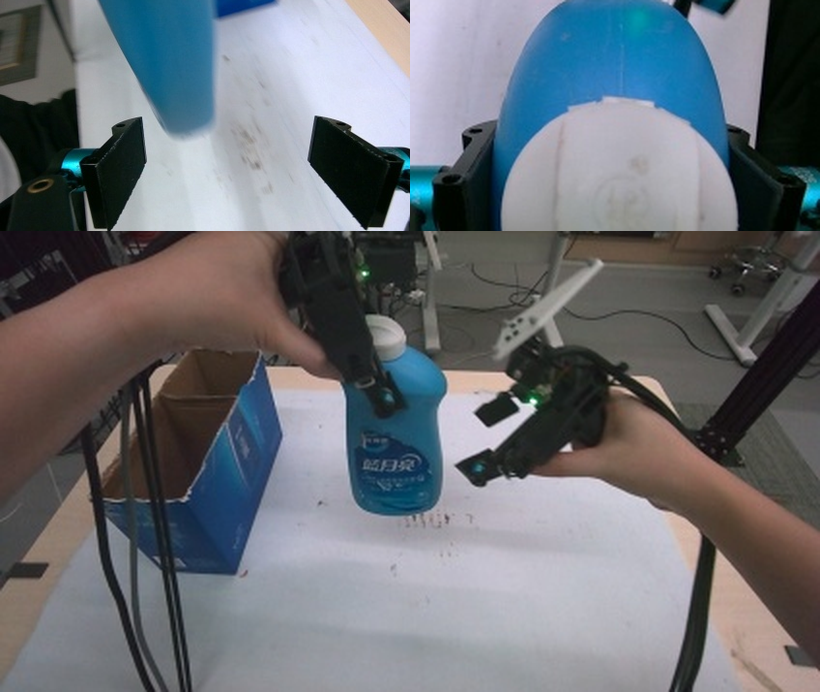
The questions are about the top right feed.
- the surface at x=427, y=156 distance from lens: 350 millimeters.
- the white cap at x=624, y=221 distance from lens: 54 millimeters.
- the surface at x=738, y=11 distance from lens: 410 millimeters.
